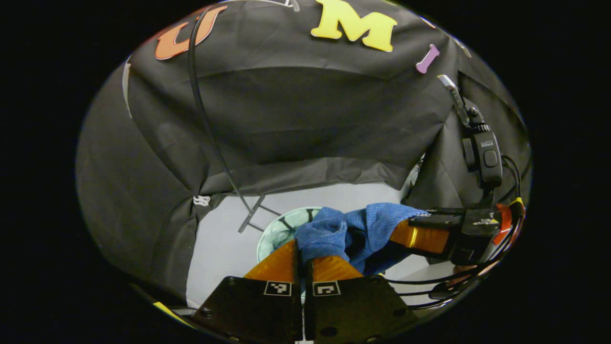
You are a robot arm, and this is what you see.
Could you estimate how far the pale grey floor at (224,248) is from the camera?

Around 90.4 cm.

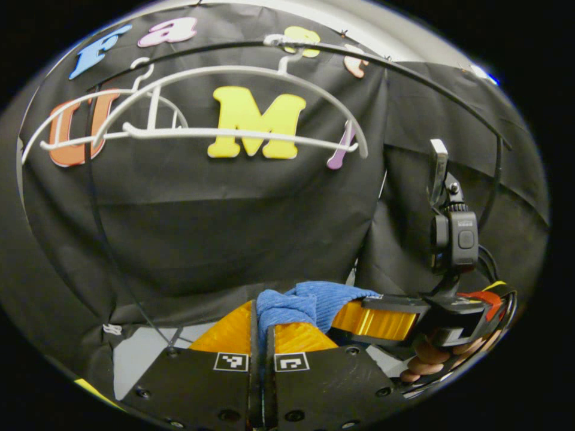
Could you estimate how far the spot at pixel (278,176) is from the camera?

Around 73.3 cm.

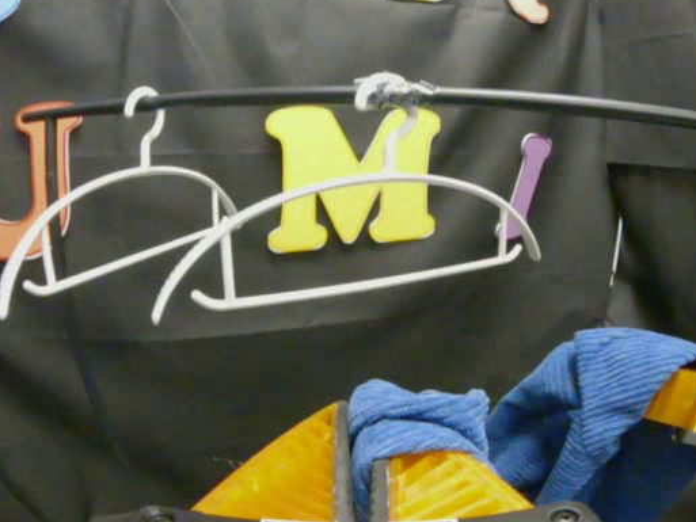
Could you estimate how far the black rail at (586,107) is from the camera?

Around 28.2 cm.

